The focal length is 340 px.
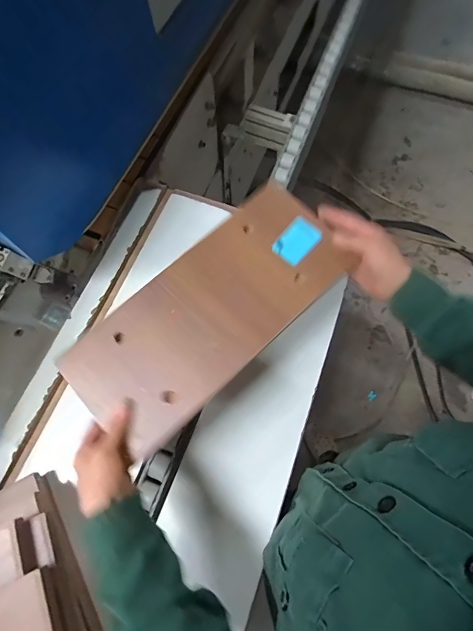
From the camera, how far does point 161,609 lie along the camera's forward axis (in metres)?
0.304

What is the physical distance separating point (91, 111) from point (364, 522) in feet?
2.693

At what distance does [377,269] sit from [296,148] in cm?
42.9

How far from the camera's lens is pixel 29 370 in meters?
0.640

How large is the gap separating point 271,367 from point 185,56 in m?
0.717

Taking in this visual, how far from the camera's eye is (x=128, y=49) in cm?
62.9

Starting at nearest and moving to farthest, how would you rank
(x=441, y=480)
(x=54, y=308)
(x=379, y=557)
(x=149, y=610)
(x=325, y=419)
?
1. (x=379, y=557)
2. (x=441, y=480)
3. (x=149, y=610)
4. (x=54, y=308)
5. (x=325, y=419)

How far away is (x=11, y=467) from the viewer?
0.510 m

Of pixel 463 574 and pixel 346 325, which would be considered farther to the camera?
pixel 346 325

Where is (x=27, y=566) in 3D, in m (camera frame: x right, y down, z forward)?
(-0.213, 0.255, 0.350)

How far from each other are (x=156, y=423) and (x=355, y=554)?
23.9 cm

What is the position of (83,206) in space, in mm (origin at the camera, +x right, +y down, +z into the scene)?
(-353, -252, 794)

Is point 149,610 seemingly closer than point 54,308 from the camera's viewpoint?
Yes

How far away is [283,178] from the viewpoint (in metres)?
0.705

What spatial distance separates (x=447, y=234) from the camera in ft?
5.698

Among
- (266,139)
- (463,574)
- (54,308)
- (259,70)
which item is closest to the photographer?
(463,574)

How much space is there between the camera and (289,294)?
44.1 cm

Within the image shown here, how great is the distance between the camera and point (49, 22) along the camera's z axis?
59.4 cm

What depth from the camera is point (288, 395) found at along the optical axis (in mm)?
545

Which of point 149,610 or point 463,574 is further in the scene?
point 149,610

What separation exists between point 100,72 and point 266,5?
787 mm

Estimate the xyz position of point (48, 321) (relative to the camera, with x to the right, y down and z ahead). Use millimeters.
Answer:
(-357, 12, 656)

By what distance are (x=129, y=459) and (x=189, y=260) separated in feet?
0.824
